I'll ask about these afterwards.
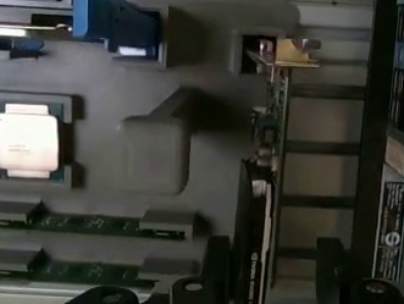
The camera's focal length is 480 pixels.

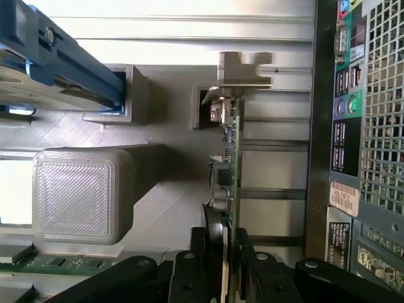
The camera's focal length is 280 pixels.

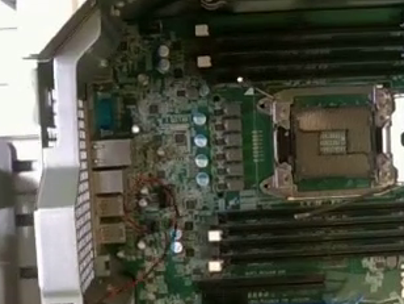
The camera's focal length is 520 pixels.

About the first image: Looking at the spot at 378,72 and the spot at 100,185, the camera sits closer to the spot at 378,72.
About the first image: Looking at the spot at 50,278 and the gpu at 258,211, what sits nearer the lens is the gpu at 258,211.
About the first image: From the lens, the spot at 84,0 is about 159 millimeters away.
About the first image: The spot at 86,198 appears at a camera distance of 348 millimeters.
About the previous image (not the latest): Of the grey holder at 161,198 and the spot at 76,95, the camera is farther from the grey holder at 161,198.
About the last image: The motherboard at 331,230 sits 360 millimeters from the camera.
